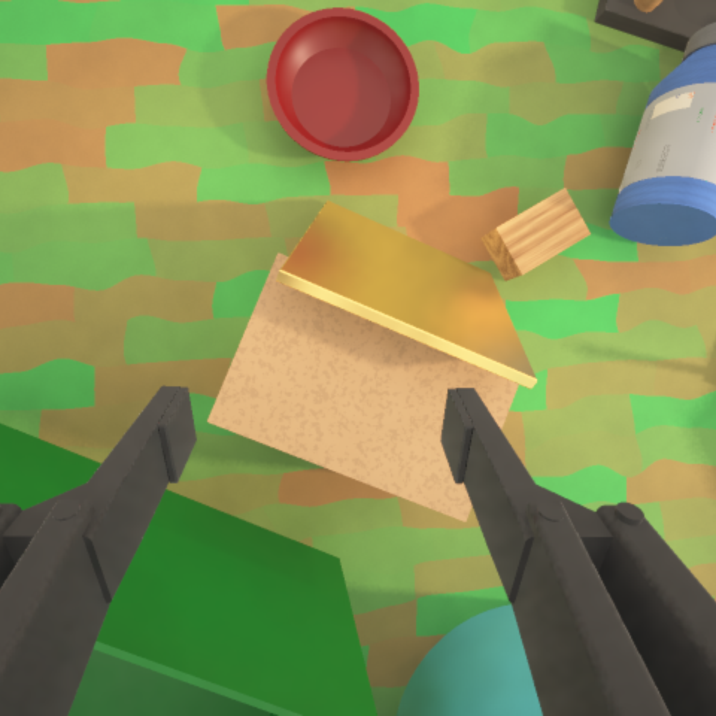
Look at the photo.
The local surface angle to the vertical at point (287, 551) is 0 degrees.
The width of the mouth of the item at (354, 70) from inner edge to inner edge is 74 mm.
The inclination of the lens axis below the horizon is 82 degrees.
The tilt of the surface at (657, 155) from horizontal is 64 degrees.
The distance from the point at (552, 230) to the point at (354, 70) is 145 mm.
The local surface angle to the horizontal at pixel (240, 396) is 0 degrees.
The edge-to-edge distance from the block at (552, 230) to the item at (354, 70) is 72 mm.
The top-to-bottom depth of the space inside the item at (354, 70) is 12 mm.
